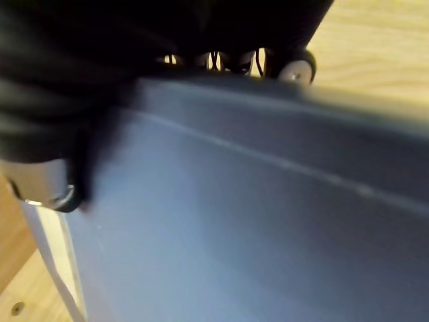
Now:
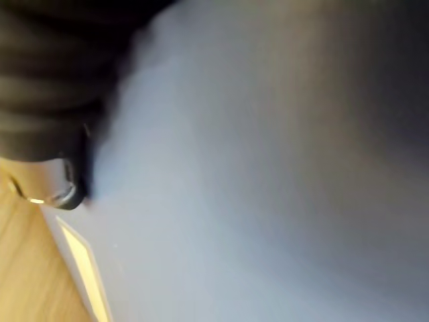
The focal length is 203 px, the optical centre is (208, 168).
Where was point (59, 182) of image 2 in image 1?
moved
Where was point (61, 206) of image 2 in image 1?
on the gripper
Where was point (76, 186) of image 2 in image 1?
on the gripper
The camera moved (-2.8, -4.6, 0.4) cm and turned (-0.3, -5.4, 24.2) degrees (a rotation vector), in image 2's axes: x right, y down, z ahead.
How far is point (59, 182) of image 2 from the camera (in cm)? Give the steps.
Match in image 1: it moved, so can't triangulate
Estimated depth ≈ 11.5 cm
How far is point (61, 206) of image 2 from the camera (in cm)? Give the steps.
Match in image 1: it moves with the camera, so can't triangulate
Estimated depth ≈ 12.9 cm
